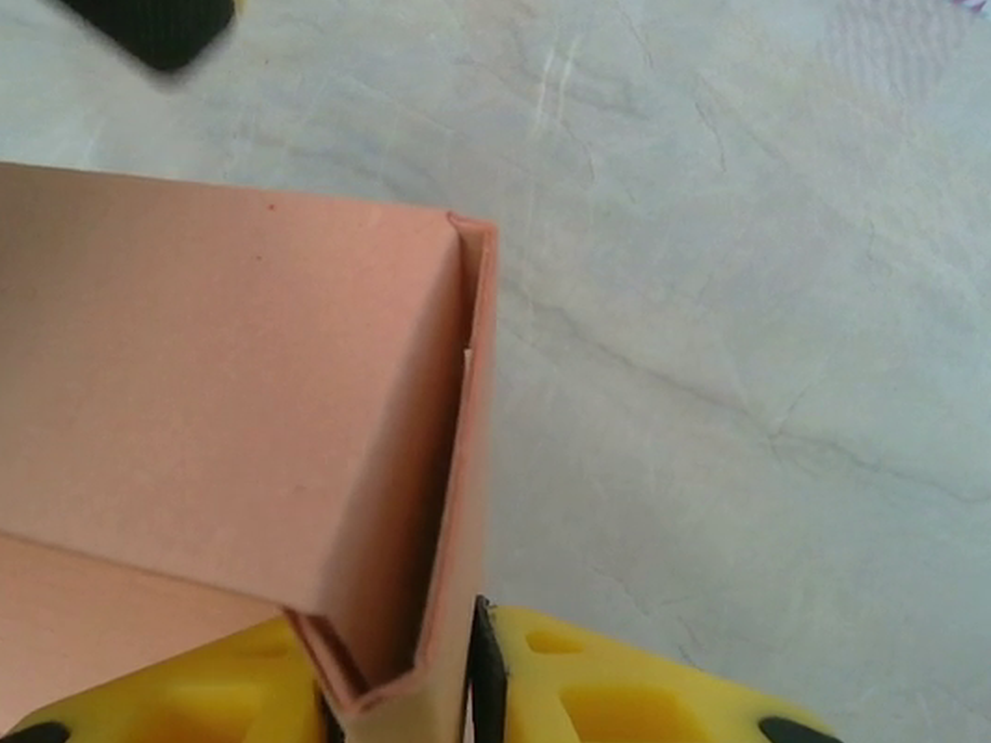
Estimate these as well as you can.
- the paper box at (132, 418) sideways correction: 0.022 metres to the left
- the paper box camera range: 0.056 metres
